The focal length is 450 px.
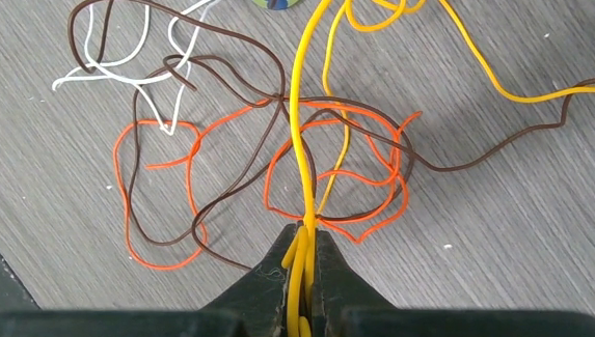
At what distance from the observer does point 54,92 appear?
291 millimetres

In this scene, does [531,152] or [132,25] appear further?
[132,25]

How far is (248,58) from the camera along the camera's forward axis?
0.790 feet

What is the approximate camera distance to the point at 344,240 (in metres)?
0.25

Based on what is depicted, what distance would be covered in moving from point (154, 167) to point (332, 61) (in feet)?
0.42

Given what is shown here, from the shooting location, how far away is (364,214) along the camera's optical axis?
236 millimetres

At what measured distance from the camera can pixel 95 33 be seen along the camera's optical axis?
271mm

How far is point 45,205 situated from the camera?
0.32m

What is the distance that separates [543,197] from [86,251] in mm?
288

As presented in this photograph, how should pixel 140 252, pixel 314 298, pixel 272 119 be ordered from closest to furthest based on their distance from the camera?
pixel 314 298 → pixel 272 119 → pixel 140 252

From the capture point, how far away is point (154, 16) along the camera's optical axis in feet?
0.83

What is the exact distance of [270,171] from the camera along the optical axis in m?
0.25

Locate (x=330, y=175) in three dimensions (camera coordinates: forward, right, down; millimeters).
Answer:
(240, 18, 4)

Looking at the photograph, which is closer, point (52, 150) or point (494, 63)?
point (494, 63)

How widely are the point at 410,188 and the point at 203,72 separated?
0.13 metres

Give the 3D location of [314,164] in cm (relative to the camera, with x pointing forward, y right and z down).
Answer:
(24.1, 0.9, -0.2)

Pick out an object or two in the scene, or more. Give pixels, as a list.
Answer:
- thin yellow wire (296, 91)
- yellow cable (298, 122)

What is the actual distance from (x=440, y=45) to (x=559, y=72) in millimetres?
52
